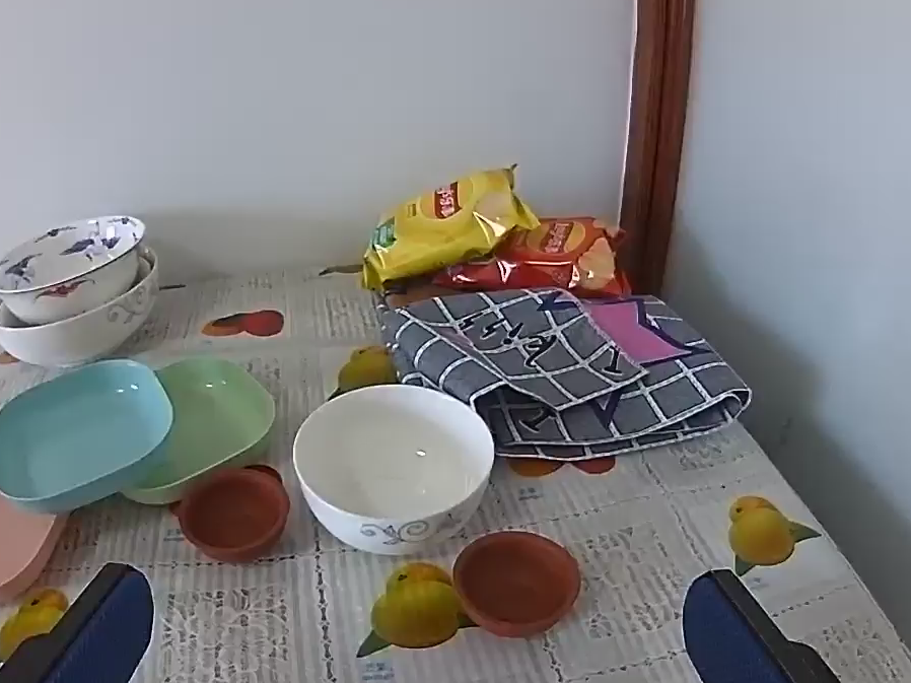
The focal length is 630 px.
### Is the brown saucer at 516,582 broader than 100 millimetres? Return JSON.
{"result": false}

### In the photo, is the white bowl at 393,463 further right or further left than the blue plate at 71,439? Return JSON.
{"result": "right"}

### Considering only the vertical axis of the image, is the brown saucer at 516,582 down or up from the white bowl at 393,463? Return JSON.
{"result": "down"}

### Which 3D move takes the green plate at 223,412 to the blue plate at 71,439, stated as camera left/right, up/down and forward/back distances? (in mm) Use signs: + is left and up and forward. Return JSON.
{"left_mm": 101, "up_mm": -19, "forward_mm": -79}

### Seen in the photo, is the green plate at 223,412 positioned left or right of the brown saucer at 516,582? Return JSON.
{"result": "left"}

